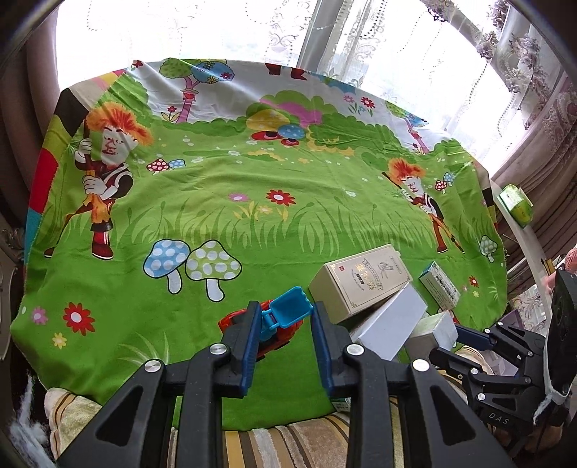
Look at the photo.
In this image, the depth of the point at column 327, row 379 is roughly 7 cm.
The green cloth near column 252, row 216 is at a depth of 28 cm.
Relative to the camera, the point at column 183, row 234 sits at a depth of 23 cm.
Of the point at column 110, row 306 and the point at column 253, row 271, nearest the camera position is the point at column 110, row 306.
Looking through the camera, the point at column 214, row 308 is about 20 cm away.
The point at column 327, row 379 and the green cloth near column 252, row 216 are 23 cm apart.
Seen from the camera, the point at column 356, row 358 lies at a depth of 7 cm.
